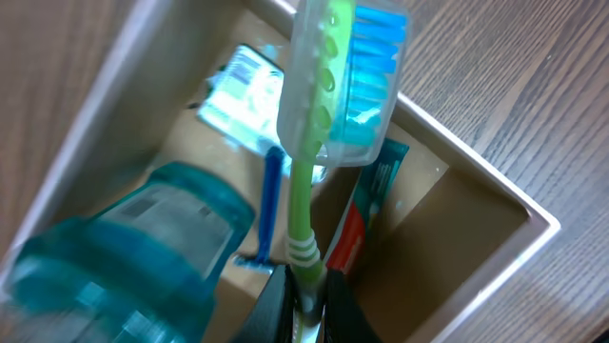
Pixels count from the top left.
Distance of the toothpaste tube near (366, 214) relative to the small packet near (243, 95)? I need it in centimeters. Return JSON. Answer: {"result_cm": 11.7}
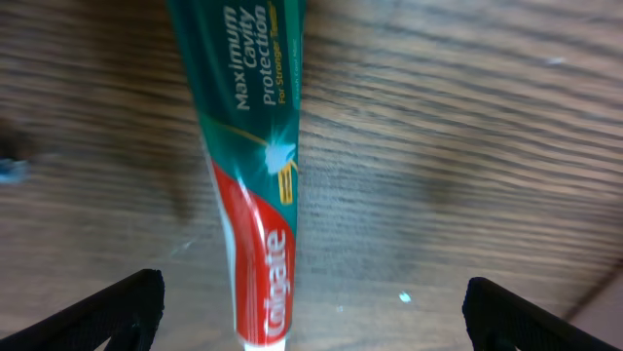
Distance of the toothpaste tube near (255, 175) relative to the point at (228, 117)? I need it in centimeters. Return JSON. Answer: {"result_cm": 1.5}
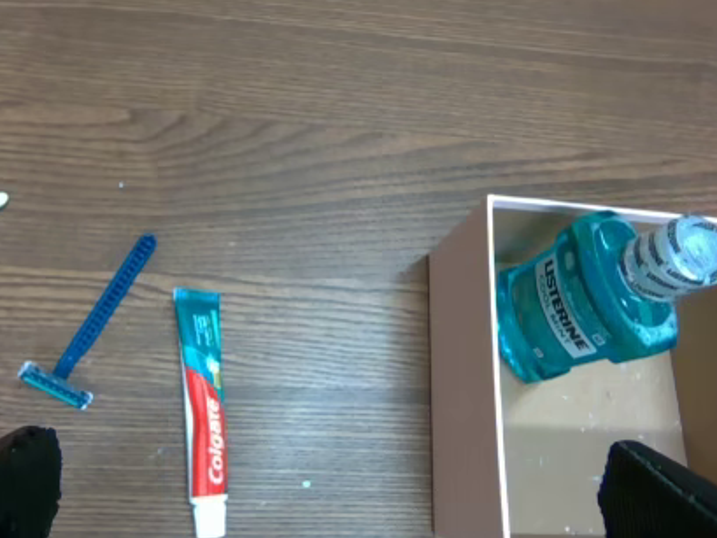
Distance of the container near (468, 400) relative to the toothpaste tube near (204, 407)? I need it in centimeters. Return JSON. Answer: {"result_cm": 15.1}
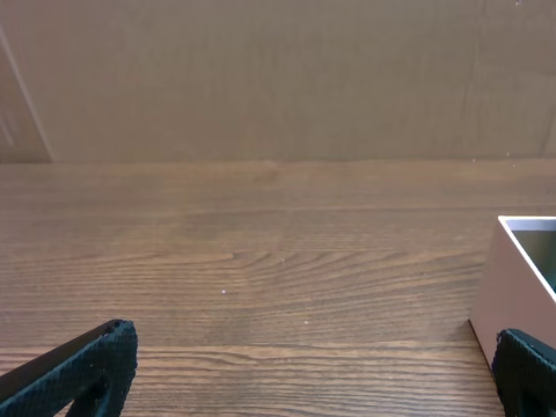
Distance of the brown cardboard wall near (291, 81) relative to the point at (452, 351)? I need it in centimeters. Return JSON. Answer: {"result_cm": 41.6}
